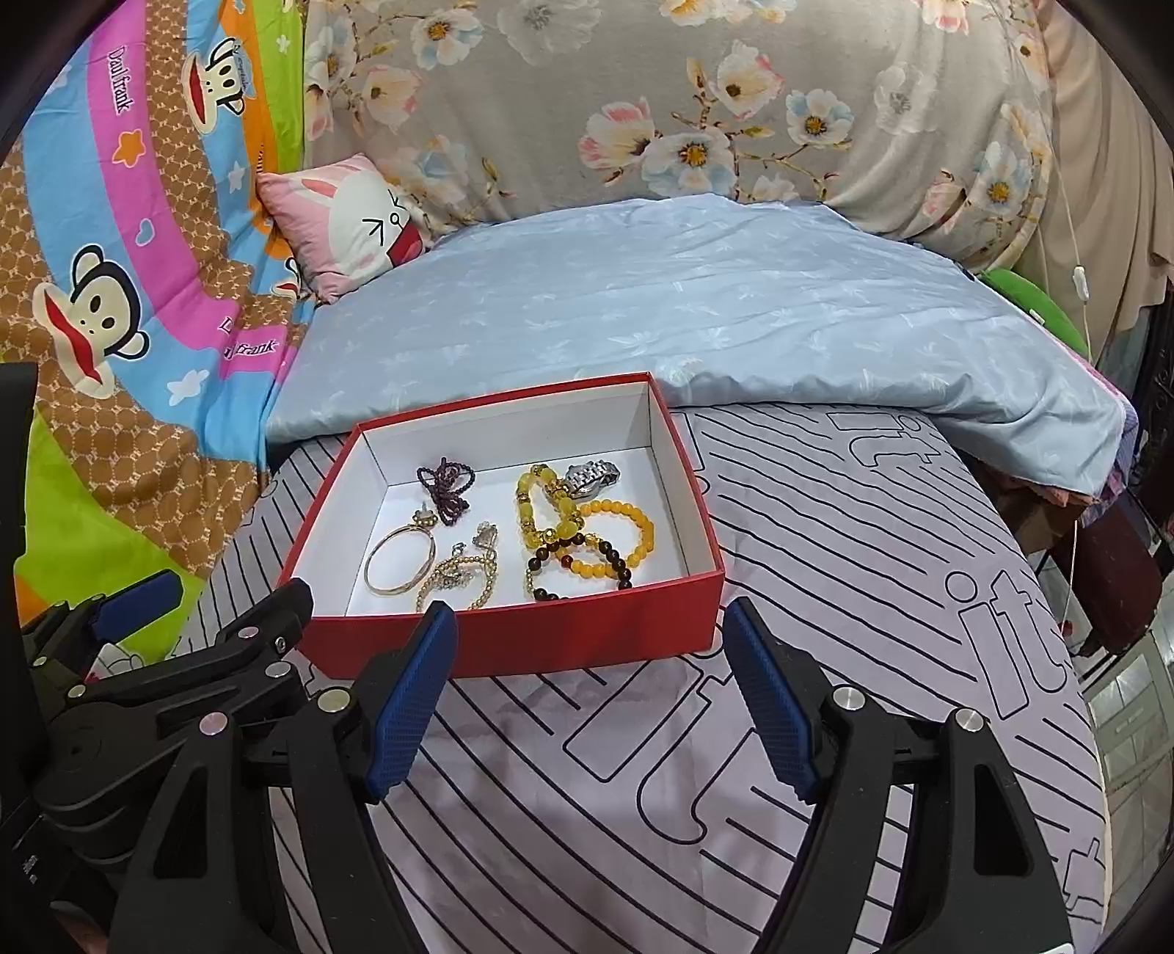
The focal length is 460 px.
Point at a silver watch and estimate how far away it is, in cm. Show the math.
Pixel: (595, 475)
Opposite edges: (564, 485), (620, 474)
Size in pixels = sqrt((620 - 564)**2 + (485 - 474)**2) = 57 px
Actual size ~ 4.1 cm
Distance = focal length * actual size / size in pixels = 460 * 4.1 / 57 = 33.1 cm
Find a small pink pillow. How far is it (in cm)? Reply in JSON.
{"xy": [345, 221], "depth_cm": 71.0}
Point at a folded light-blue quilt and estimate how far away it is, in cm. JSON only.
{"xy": [698, 309], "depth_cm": 47.2}
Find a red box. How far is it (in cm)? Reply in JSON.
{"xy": [558, 635], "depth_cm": 19.6}
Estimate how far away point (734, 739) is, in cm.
18.4
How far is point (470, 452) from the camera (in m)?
0.343
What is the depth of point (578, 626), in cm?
19.2
